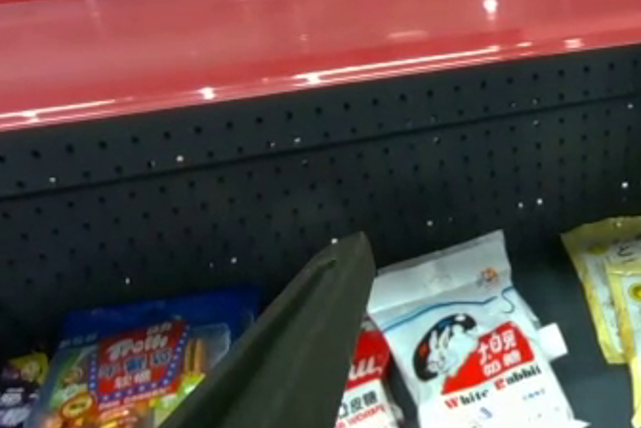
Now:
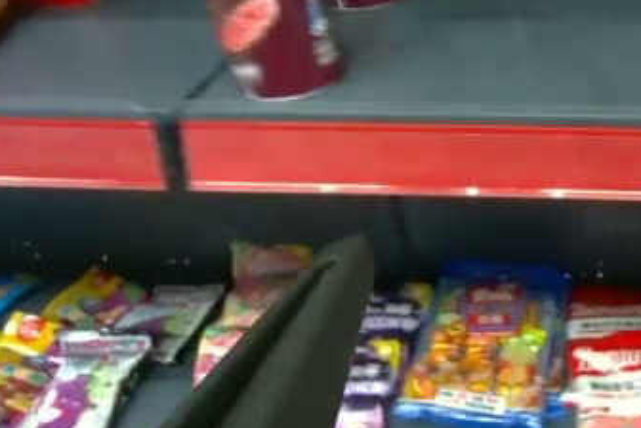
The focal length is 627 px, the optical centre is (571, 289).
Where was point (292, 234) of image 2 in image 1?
out of view
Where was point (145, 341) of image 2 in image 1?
out of view
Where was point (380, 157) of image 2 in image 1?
out of view
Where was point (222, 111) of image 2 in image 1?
out of view
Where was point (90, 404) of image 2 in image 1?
out of view
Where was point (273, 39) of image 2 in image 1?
out of view
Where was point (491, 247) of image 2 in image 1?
[131, 284]
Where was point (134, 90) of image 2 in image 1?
out of view
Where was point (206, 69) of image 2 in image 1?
out of view
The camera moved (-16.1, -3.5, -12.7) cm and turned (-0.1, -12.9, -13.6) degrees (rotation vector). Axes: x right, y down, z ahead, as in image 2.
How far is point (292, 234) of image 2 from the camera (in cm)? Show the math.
In image 1: out of view, so can't triangulate
Estimated depth ≈ 80.9 cm
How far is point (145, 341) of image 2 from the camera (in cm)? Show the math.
In image 1: out of view, so can't triangulate
Estimated depth ≈ 72.6 cm
